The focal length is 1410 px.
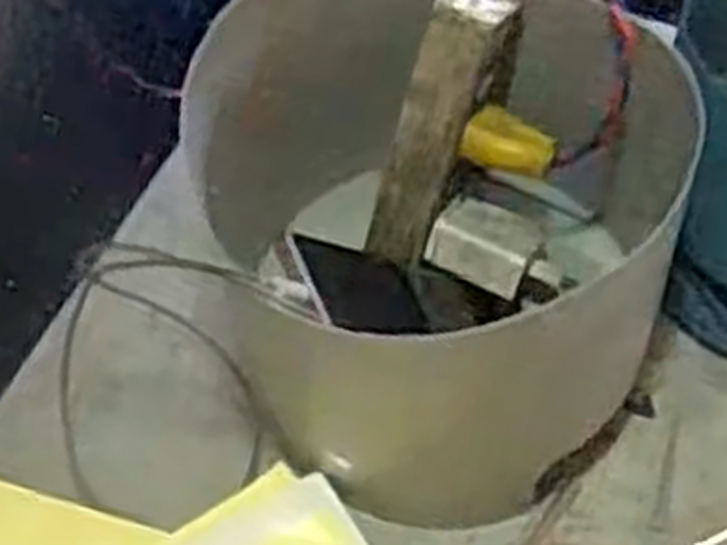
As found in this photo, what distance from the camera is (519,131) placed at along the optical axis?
2.216ft

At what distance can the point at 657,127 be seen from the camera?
737 mm

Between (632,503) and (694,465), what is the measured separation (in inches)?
1.68

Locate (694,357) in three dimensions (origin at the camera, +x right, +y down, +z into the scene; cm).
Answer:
(18.3, 4.7, 76.9)

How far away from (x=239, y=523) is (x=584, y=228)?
0.774 feet

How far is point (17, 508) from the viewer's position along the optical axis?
729 mm

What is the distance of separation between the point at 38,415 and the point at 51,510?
0.183 feet

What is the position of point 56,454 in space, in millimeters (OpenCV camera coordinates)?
(-160, 96, 755)

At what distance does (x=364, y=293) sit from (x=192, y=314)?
114 mm

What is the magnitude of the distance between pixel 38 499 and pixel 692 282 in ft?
1.20

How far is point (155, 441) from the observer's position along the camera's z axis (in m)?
0.78

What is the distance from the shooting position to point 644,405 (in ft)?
2.47

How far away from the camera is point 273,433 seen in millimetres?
728

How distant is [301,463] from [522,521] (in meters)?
0.12

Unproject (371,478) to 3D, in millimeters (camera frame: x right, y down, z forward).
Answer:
(4, 103, 708)

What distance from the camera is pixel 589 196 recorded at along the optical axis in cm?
74.4

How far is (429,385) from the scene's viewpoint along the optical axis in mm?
615

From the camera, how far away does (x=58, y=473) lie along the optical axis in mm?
756
